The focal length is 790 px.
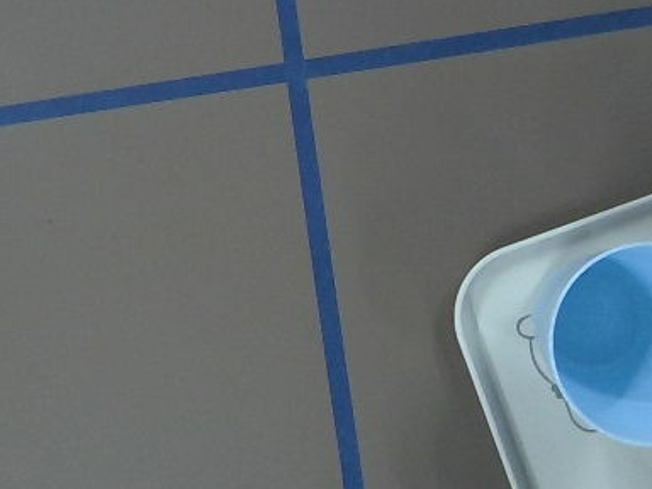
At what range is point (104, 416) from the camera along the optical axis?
1.300ft

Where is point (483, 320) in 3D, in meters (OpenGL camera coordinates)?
(0.076, -0.036, -0.388)

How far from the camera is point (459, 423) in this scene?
390 millimetres

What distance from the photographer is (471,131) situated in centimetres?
38.6

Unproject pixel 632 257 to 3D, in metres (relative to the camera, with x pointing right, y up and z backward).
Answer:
(0.132, -0.005, -0.340)

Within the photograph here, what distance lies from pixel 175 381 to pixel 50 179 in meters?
0.119

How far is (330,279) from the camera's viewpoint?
0.390 metres

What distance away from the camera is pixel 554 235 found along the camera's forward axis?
382 millimetres

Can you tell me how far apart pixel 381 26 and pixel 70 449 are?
0.852 ft

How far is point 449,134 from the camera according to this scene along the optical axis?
0.387 m

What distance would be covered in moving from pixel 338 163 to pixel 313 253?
1.82 inches

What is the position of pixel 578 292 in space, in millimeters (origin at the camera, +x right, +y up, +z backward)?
(121, -23, -383)

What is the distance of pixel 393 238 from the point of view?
1.276 feet

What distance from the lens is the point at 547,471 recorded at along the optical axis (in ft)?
1.273

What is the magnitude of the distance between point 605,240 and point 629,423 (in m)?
0.096

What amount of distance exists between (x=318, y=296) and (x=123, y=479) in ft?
0.431

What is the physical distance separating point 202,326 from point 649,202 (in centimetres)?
22.3

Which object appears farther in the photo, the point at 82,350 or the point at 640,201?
the point at 82,350

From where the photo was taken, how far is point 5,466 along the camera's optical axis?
15.70 inches

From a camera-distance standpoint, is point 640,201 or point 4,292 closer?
point 640,201
